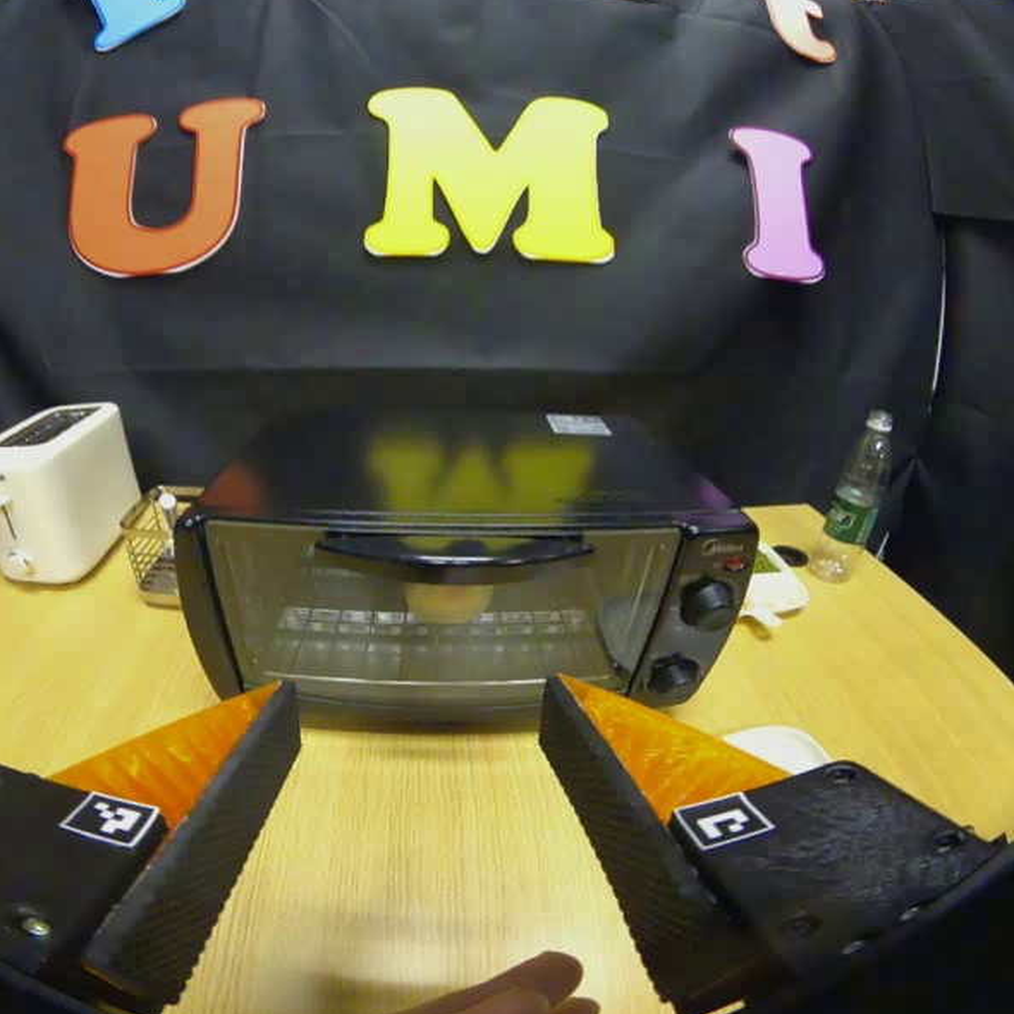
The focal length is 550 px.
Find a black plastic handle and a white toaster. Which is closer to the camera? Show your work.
Black plastic handle: at (473, 559), depth ≈ 24.8 cm
White toaster: at (52, 485), depth ≈ 43.9 cm
Compare the depths: 24.8 < 43.9
Closer to the camera: black plastic handle
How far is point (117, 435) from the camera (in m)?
0.58
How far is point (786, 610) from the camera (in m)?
0.42
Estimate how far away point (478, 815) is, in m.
0.27
